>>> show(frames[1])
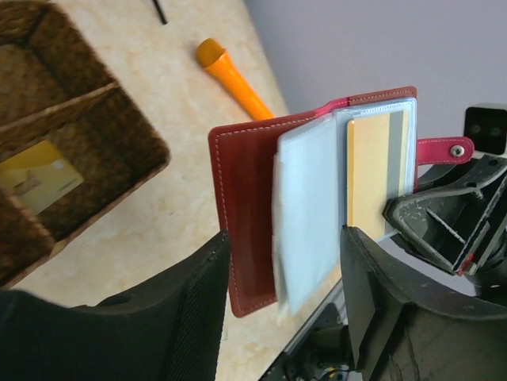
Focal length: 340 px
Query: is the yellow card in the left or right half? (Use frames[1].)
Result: Left
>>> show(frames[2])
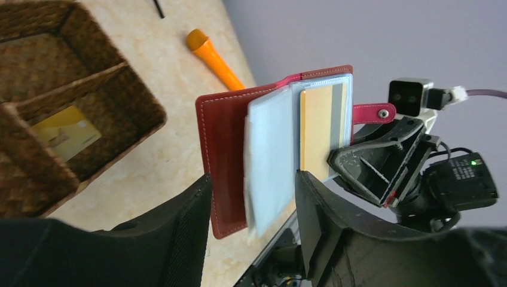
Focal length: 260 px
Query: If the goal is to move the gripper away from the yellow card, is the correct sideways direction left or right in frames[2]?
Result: Right
